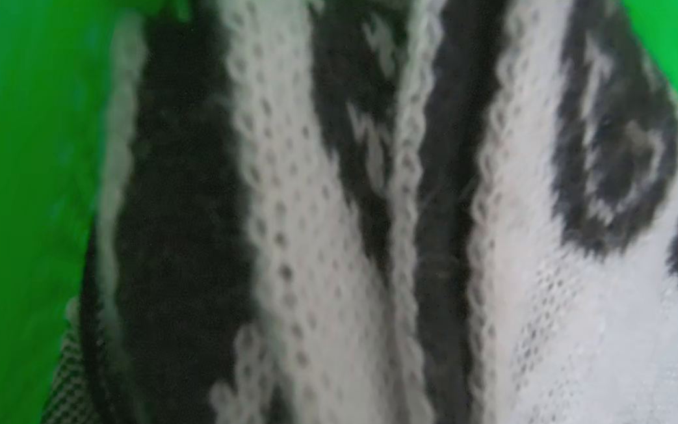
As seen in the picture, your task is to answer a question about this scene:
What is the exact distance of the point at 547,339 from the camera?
8.2 cm

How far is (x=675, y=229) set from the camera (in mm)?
106

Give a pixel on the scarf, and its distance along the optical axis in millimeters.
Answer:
(558, 315), 83 millimeters

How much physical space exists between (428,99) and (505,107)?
0.039ft

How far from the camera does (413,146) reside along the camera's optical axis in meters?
0.064

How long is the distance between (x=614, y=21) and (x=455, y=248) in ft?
0.169

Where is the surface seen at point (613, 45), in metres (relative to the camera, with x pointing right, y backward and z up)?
(0.051, -0.076, 0.029)

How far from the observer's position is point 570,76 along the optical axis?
0.231ft

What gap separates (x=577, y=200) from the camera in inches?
3.13

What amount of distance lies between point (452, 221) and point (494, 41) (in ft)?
0.086

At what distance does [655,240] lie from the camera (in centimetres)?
10.2

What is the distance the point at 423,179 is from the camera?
6.4 centimetres

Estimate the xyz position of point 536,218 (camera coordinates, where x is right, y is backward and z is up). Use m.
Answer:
(0.035, -0.072, -0.001)

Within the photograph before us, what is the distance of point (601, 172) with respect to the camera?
0.270 feet
